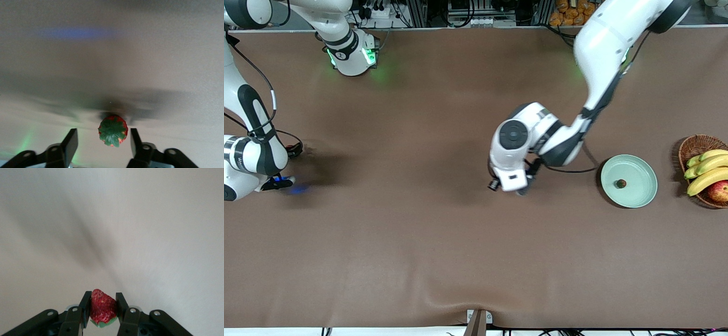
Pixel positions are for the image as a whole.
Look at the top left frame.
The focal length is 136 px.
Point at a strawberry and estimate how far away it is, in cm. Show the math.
Position in the image: (113, 130)
Edges: (103, 141), (123, 118)
Size in the image = sqrt((123 - 103)^2 + (141 - 118)^2) = 30 px
Actual size ≈ 3.1 cm
Distance = focal length * actual size / size in the image = 136 * 3.1 / 30 = 14.1 cm
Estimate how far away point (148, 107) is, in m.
0.13
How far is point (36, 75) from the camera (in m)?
0.11
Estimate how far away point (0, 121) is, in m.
0.20
